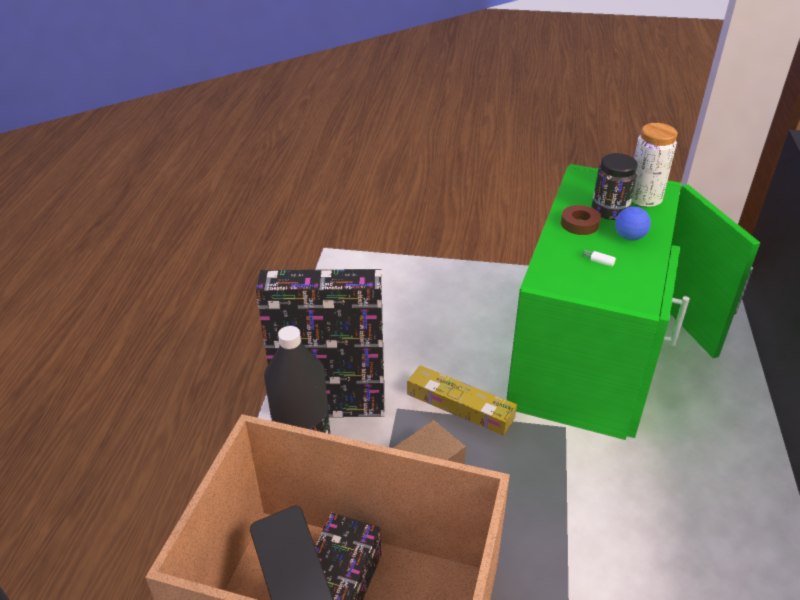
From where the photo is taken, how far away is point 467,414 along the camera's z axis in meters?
1.352

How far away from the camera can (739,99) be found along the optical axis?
2279 millimetres

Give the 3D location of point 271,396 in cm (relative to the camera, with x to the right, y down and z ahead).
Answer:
(-18.6, 14.0, 111.6)

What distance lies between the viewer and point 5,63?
140.04 inches

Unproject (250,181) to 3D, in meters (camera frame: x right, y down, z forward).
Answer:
(-0.650, -0.515, 3.353)

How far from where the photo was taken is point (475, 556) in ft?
3.683

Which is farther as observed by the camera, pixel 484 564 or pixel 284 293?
pixel 284 293

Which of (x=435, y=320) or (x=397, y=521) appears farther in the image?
(x=435, y=320)

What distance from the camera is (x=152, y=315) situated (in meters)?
2.672

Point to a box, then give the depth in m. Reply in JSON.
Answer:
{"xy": [331, 330], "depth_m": 1.236}

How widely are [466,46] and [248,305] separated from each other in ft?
8.233

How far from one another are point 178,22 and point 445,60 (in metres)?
1.448

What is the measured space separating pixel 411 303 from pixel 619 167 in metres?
0.519

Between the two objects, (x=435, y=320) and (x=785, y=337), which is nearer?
(x=785, y=337)

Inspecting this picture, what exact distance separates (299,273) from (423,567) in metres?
0.483

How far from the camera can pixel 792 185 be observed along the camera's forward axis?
139.2cm

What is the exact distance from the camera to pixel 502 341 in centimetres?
151.9

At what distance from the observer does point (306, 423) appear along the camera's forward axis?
1.139 metres
